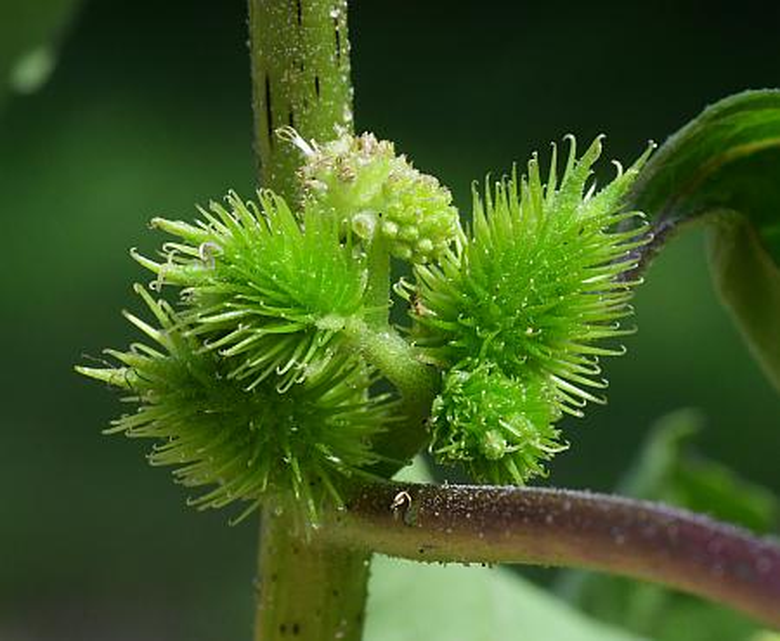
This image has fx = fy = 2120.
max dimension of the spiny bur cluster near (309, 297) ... 0.042 metres
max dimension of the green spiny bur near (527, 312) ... 0.025 metres
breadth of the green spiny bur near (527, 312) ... 0.016 metres
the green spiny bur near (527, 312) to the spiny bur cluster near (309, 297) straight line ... 0.016 metres
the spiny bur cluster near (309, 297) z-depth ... 0.149 metres
